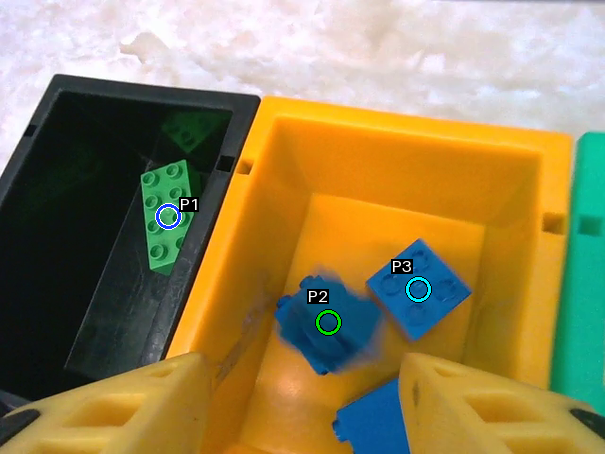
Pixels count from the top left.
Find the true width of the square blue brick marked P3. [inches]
1.2 inches
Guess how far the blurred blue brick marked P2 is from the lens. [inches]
6.4 inches
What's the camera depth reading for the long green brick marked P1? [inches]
8.6 inches
